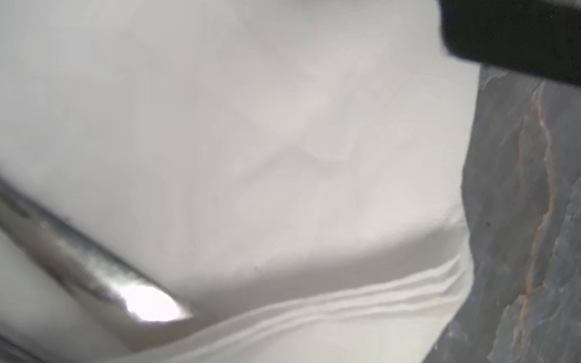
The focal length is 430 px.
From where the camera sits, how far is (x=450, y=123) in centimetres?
11.9

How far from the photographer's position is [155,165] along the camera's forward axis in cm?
8.0

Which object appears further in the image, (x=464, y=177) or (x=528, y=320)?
(x=528, y=320)

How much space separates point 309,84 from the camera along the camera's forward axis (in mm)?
94

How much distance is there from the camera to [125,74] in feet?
0.25

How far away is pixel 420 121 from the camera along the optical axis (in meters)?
0.11

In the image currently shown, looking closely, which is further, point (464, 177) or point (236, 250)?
point (464, 177)

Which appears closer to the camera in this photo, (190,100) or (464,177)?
(190,100)

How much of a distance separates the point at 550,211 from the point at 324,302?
0.357 ft

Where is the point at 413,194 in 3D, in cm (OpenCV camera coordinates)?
(3.2, 0.3, 11.1)

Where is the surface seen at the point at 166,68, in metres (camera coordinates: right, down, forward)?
(-0.021, -0.018, 0.081)

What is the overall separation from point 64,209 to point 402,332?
0.08 metres

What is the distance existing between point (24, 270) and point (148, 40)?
0.04 meters

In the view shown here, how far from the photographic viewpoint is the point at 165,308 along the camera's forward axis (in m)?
0.08

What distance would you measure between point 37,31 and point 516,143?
0.14 meters

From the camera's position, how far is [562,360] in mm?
164

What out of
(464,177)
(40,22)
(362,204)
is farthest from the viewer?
(464,177)

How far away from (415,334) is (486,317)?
39 millimetres

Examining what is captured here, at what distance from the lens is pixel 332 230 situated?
98 millimetres

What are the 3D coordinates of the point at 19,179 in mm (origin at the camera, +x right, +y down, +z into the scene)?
(-41, 0, 70)

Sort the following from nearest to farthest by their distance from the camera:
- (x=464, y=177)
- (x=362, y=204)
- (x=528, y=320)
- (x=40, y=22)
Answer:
(x=40, y=22) → (x=362, y=204) → (x=464, y=177) → (x=528, y=320)

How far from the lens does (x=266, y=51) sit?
0.295 feet
